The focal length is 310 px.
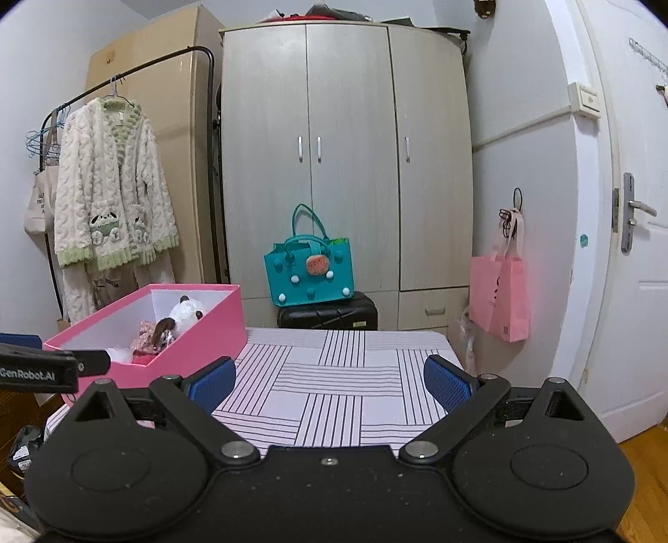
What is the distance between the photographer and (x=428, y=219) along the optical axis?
1202 millimetres

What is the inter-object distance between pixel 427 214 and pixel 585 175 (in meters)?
0.696

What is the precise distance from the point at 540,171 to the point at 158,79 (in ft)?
5.179

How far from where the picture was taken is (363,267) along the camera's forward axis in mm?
1240

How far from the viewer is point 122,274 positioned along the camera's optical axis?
1.215m

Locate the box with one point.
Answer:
(201, 330)

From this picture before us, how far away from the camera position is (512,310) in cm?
83.4

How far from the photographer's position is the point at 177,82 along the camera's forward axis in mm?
1044

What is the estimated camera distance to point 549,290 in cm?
72.6

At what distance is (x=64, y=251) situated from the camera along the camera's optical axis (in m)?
0.682

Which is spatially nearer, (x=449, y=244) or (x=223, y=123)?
(x=223, y=123)

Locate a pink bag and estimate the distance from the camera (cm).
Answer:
(501,301), 89.9 cm

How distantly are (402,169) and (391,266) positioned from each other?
0.395m

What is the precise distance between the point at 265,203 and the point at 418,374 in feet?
3.013

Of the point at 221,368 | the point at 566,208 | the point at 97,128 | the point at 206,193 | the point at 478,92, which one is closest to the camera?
the point at 221,368

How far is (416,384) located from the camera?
1.318 feet

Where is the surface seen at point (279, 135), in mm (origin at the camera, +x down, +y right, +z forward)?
(-582, -186, 1067)

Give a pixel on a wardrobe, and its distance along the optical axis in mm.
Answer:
(347, 167), 1123 mm

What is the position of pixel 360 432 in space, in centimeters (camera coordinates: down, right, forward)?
(15.7, 3.4, 31.8)

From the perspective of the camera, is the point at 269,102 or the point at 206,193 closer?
the point at 269,102
